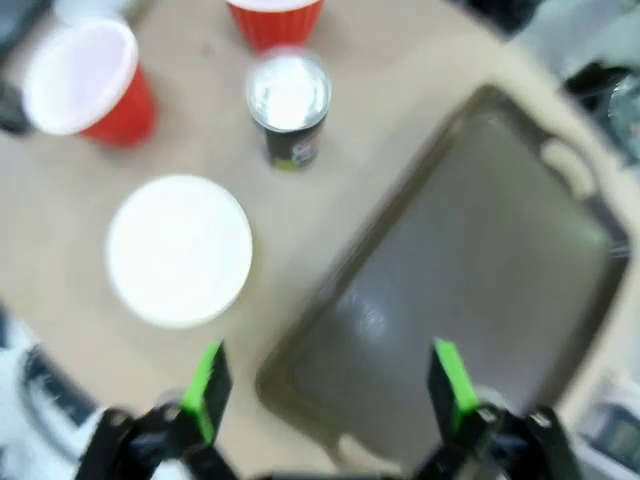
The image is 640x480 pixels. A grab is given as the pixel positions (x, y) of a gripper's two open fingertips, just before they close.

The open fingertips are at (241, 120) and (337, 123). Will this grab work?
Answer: Yes

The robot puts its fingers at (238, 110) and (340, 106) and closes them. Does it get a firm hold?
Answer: Yes

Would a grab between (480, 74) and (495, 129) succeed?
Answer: Yes

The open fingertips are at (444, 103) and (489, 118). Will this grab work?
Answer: Yes

